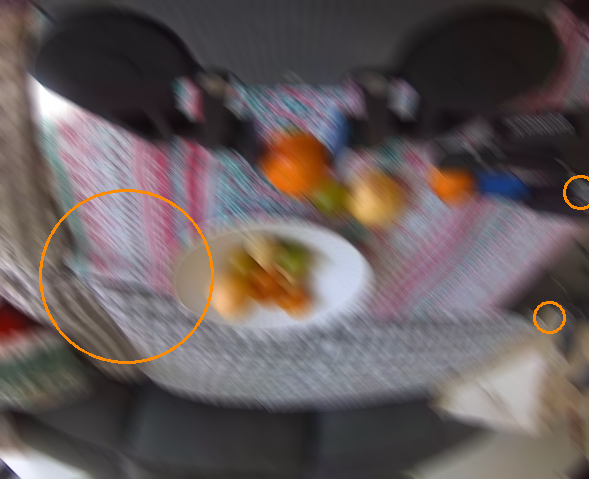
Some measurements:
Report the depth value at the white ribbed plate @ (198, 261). From the viewpoint of this photo, the white ribbed plate @ (198, 261) is 25.8 centimetres away.
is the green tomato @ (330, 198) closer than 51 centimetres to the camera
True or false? true
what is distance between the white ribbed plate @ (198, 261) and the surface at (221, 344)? The Euclidean distance from the white ribbed plate @ (198, 261) to the surface at (221, 344) measures 16.4 centimetres.
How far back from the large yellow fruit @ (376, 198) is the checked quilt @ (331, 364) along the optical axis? In this image, the checked quilt @ (331, 364) is behind the large yellow fruit @ (376, 198) by roughly 19.8 centimetres.
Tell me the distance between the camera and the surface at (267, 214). From the viewpoint of this photo, the surface at (267, 214) is 25.6 centimetres away.
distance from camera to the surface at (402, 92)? The camera sees the surface at (402, 92) at a depth of 17.6 centimetres.
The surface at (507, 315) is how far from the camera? The distance from the camera to the surface at (507, 315) comes out to 53.6 centimetres.
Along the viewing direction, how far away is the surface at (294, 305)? The camera is separated from the surface at (294, 305) by 30.5 centimetres.
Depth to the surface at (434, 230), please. The image puts the surface at (434, 230) at a depth of 28.0 centimetres.
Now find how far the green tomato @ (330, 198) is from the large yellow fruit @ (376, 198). The large yellow fruit @ (376, 198) and the green tomato @ (330, 198) are 3.7 centimetres apart.
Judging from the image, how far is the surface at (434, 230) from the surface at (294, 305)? Going straight from the surface at (434, 230) to the surface at (294, 305) covers 18.0 centimetres.
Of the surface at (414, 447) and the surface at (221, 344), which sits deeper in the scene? As for the surface at (414, 447) and the surface at (221, 344), the farther away is the surface at (414, 447).
